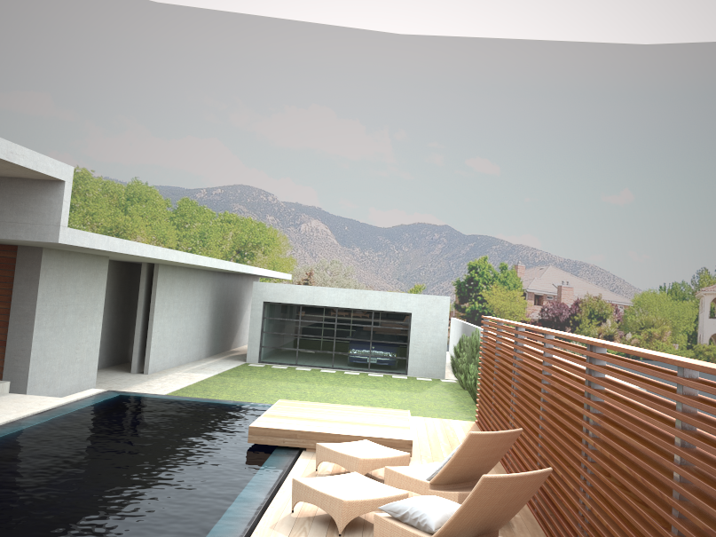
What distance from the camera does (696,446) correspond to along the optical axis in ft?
12.1

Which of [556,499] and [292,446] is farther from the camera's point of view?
[292,446]

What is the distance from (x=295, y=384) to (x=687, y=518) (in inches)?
716

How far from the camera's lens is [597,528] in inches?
208

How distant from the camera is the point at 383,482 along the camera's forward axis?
8.39 meters

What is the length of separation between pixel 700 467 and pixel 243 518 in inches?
165

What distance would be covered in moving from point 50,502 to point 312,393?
13.4m

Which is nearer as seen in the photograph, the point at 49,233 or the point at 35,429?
the point at 35,429

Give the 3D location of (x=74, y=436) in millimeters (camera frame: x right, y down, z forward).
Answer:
(-3388, 2002, 9516)

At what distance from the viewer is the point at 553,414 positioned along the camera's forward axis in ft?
22.7

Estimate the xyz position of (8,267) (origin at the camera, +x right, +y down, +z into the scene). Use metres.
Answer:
(-6.50, -0.02, 14.59)

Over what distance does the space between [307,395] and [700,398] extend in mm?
16212

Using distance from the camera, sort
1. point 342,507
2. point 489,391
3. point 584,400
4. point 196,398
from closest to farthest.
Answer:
point 584,400 → point 342,507 → point 489,391 → point 196,398

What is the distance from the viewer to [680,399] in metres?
3.90

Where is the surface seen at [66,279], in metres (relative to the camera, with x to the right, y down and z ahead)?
(-5.73, 0.21, 15.47)

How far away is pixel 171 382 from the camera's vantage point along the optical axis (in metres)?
20.0

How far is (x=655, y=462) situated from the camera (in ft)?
14.5

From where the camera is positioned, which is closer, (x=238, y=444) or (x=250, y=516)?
(x=250, y=516)

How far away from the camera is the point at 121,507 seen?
679cm

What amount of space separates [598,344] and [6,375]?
39.2 feet

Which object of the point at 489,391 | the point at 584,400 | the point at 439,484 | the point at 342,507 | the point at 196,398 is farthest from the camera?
the point at 196,398

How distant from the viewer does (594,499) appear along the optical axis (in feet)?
17.7

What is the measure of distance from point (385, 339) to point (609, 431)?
21.7 m
